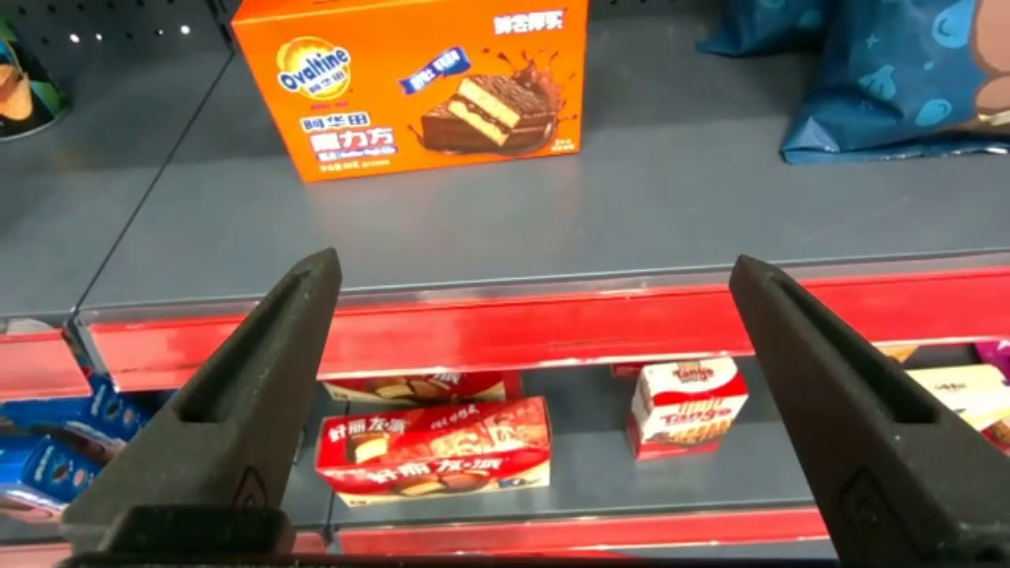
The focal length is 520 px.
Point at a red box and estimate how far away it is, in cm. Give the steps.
Pixel: (433, 450)
Edge pixels: (315, 464), (549, 441)
Span in the image = √((549 - 315)² + (464 - 441)²) = 235 px
Real span ≈ 24.0 cm
Depth = focal length · real span / span in the image = 520 · 24.0 / 235 = 53.1 cm
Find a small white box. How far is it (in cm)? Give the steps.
Pixel: (687, 401)
Edge pixels: (631, 414), (748, 393)
Span in the image = √((748 - 631)² + (414 - 393)²) = 119 px
Real span ≈ 12.4 cm
Depth = focal length · real span / span in the image = 520 · 12.4 / 119 = 54.2 cm
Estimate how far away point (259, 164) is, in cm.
34.3
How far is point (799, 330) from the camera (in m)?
0.093
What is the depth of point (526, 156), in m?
0.325
